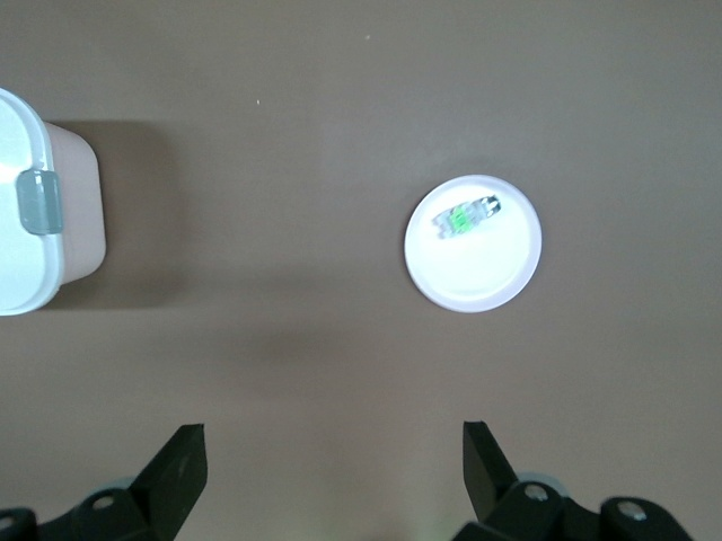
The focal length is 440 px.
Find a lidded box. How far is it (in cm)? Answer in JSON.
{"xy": [28, 204], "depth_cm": 44.1}
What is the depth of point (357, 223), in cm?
60.2
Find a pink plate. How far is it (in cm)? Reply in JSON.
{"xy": [473, 283], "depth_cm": 61.0}
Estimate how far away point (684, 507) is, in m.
0.666
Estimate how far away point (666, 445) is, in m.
0.651
